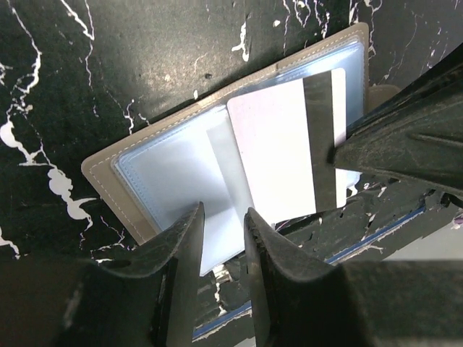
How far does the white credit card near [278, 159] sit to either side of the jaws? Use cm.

Around 2.9 cm to the right.

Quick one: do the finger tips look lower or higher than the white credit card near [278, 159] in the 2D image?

In the 2D image, the finger tips appear lower than the white credit card near [278, 159].

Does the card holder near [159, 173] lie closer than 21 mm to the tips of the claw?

no

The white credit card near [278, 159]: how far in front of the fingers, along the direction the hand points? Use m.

I'd say 0.020 m.

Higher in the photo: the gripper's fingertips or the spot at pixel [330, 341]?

The gripper's fingertips are higher in the photo.

